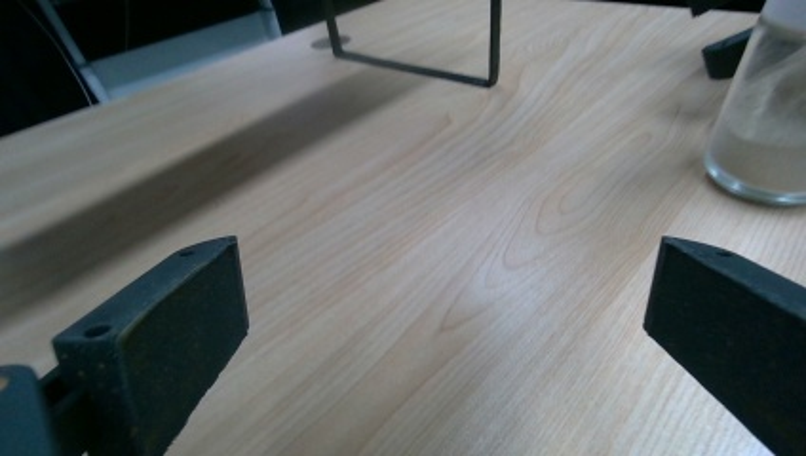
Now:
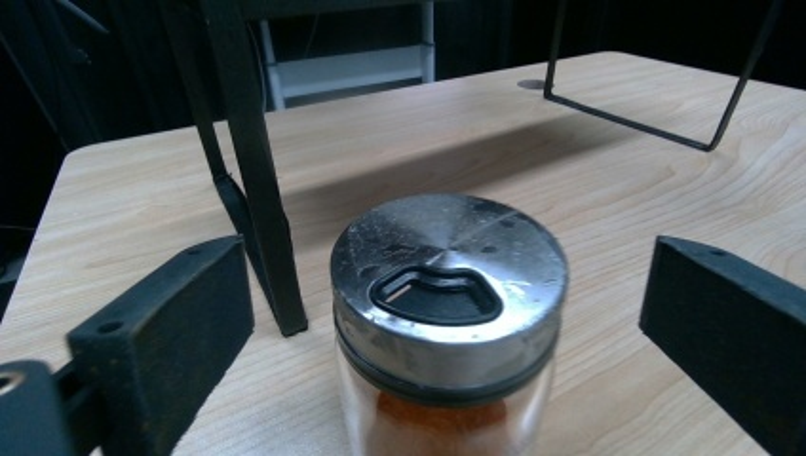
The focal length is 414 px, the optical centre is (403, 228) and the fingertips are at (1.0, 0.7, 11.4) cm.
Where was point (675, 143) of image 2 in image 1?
[460, 84]
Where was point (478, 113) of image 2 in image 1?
[255, 91]
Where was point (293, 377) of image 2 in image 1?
out of view
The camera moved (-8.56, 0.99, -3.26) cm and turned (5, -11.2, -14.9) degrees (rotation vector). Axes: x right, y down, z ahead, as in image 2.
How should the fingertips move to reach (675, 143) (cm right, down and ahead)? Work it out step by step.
Match in image 1: (460, 84)
Lens distortion: small
Corrected for the turn = (460, 84) rotated by (-5, 11.2, 14.9) degrees = (575, 147)
Shift in x = 575 - 675 = -100 px
Pixels from centre = 575 - 403 = 172 px
Depth = (focal length · move right - pixels from centre · move ahead) / shift = (414 · (-8.56) - 172 · (-3.26)) / (-100) = (-3543.84 - (-560.72)) / (-100) = -2983.12 / (-100) = 29.8 cm
Right of the camera ≈ 19.8 cm
Down from the camera ≈ -6.2 cm
From the fingertips = (right, down, depth) - fingertips = (19.8, -6.2, 29.8) - (1.0, 0.7, 11.4) = (18.8, -6.9, 18.4) cm
If I closed now, would that point be between the fingertips? no
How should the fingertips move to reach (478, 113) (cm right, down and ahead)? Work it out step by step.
Match in image 1: (255, 91)
Lens distortion: small
Corrected for the turn = (255, 91) rotated by (-5, 11.2, 14.9) degrees = (376, 113)
Shift in x = 376 - 478 = -102 px
Pixels from centre = 376 - 403 = -27 px
Depth = (focal length · move right - pixels from centre · move ahead) / shift = (414 · (-8.56) - (-27) · (-3.26)) / (-102) = (-3543.84 - 88.02) / (-102) = -3631.86 / (-102) = 35.6 cm
Right of the camera = (x - centre x) · depth / focal length = (478 - 403) · 35.6 / 414 = 6.4 cm
Down from the camera = (y - centre y) · depth / focal length = (113 - 228) · 35.6 / 414 = -9.9 cm
From the fingertips = (right, down, depth) - fingertips = (6.4, -9.9, 35.6) - (1.0, 0.7, 11.4) = (5.4, -10.6, 24.2) cm
If I closed now, would that point be between the fingertips? no
